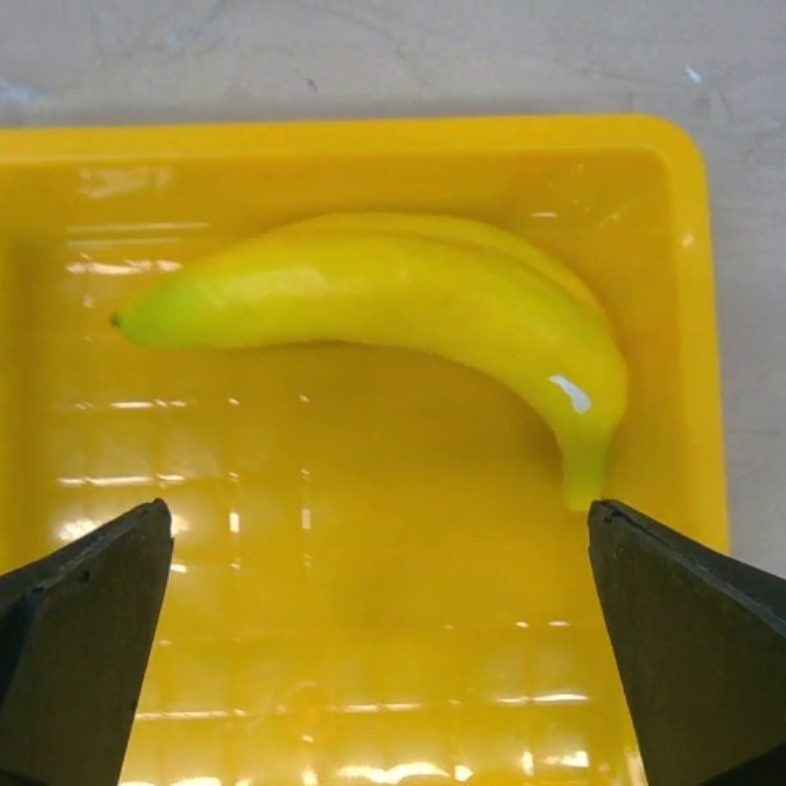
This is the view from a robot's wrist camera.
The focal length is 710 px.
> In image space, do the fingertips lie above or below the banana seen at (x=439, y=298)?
below
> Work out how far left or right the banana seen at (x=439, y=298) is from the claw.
right by 16 mm
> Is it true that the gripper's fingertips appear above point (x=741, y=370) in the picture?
no
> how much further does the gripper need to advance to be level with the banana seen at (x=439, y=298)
70 mm
